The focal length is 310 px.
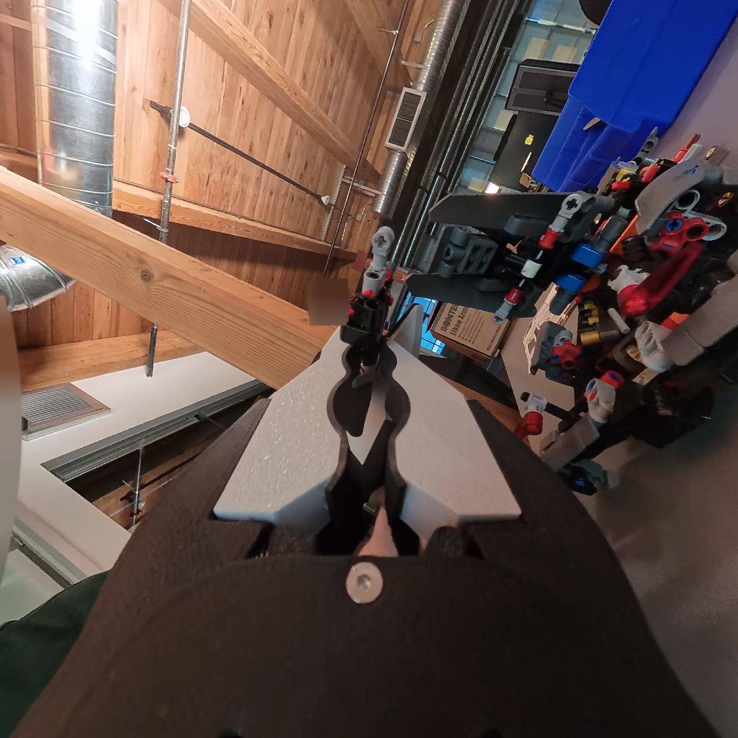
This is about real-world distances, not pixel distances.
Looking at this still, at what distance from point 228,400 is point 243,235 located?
1.567m

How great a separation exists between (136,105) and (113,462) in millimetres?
2742

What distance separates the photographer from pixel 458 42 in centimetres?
481.7

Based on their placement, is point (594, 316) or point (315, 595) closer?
point (315, 595)

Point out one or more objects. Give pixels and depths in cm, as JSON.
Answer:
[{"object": "grey table", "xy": [678, 559], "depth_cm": 10.1}, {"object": "partly built lego model", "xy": [623, 303], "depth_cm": 9.2}, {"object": "small black sub-assembly", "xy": [364, 315], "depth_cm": 12.3}, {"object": "cardboard box", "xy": [467, 331], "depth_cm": 66.2}, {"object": "grey link", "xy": [379, 255], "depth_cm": 12.1}]

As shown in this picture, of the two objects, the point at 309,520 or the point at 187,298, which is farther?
the point at 187,298

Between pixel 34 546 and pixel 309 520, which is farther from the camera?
pixel 34 546

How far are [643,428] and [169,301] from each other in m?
0.974

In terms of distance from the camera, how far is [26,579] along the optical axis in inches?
51.13

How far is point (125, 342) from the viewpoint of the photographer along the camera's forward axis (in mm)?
2667

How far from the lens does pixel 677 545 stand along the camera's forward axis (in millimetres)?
104

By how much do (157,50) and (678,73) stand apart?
3091mm

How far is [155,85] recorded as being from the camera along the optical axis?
2.148 metres

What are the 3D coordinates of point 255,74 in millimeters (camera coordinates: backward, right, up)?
(-2535, -930, 2412)

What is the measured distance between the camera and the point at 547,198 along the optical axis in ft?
0.478

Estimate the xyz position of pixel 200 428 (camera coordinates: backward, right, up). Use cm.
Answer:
(-321.9, -175.7, -61.3)

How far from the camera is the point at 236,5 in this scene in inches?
93.57

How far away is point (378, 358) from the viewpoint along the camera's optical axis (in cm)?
13.8
